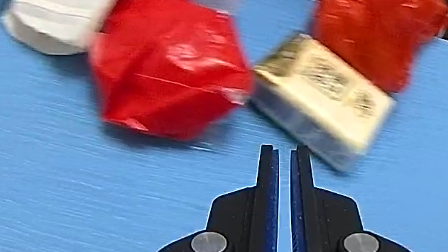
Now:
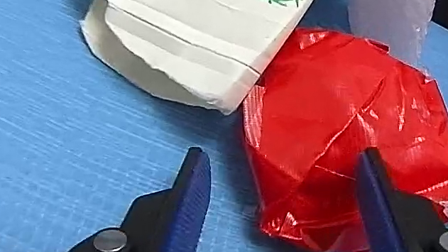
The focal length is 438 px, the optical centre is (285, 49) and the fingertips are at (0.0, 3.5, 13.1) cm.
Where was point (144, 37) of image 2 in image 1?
[34, 15]
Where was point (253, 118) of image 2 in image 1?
[96, 51]
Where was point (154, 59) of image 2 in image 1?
[39, 26]
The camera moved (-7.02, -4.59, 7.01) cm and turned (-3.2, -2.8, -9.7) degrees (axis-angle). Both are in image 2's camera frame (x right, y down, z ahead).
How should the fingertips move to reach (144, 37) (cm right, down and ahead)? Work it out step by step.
Match in image 1: (34, 15)
Lens distortion: too large to triangulate
Depth ≈ 13.5 cm
Right of the camera ≈ -4.5 cm
Down from the camera ≈ -0.4 cm
From the fingertips = (right, down, depth) - fingertips = (-4.5, -0.4, 13.5) - (0.0, 3.5, 13.1) = (-4.5, -3.9, 0.4) cm
If I closed now, would that point be between the fingertips? no
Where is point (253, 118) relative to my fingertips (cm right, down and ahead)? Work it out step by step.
Match in image 1: (96, 51)
Lens distortion: too large to triangulate
Depth ≈ 13.3 cm
Right of the camera = (x - centre x) · depth / focal length = (253 - 285) · 13.3 / 438 = -1.0 cm
Down from the camera = (y - centre y) · depth / focal length = (118 - 49) · 13.3 / 438 = 2.1 cm
From the fingertips = (right, down, depth) - fingertips = (-1.0, 2.1, 13.3) - (0.0, 3.5, 13.1) = (-1.0, -1.4, 0.2) cm
If I closed now, would that point be between the fingertips? maybe
